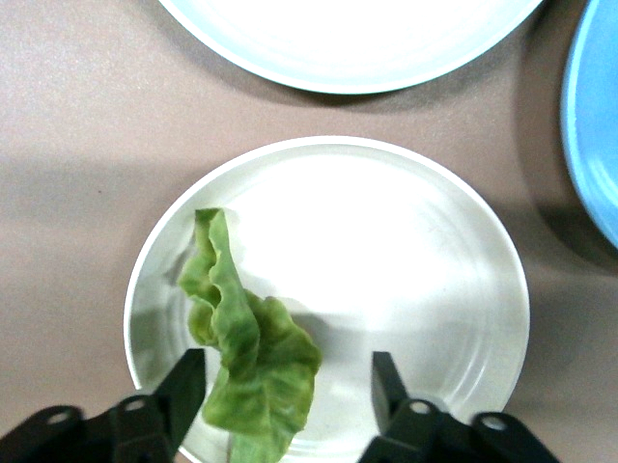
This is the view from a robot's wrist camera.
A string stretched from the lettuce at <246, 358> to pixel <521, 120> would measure 17.0cm.
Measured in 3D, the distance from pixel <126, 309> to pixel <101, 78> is 10.9cm.
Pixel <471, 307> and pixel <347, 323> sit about 6.5cm from each other.
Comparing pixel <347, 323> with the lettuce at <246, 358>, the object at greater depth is pixel <347, 323>.
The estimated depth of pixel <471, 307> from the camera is 19.3cm.
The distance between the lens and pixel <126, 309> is 17.3cm.
